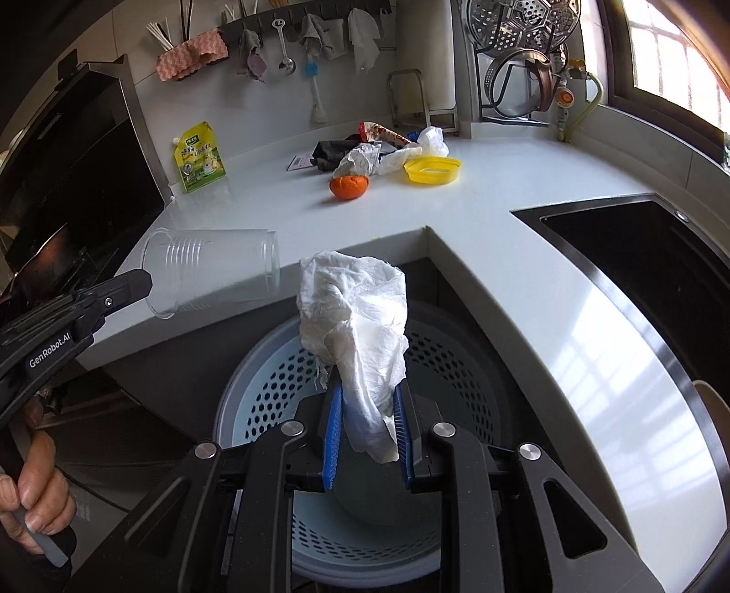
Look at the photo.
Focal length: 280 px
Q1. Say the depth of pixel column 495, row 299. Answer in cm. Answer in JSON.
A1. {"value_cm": 17.8}

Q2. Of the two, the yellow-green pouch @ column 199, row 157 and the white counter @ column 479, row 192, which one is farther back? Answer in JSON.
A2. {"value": "yellow-green pouch"}

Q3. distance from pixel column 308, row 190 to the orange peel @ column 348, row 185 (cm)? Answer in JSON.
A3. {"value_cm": 10.3}

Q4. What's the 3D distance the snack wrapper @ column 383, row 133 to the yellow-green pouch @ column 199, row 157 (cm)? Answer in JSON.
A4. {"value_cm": 52.8}

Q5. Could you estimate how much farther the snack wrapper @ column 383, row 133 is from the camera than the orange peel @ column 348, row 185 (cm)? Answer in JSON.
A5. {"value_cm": 8.3}

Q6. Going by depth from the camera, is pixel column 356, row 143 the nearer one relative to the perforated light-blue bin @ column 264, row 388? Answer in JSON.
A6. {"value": false}

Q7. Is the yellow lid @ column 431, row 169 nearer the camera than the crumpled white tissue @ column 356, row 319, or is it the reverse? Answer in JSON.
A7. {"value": "crumpled white tissue"}

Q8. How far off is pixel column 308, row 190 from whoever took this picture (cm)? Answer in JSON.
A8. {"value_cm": 37.8}

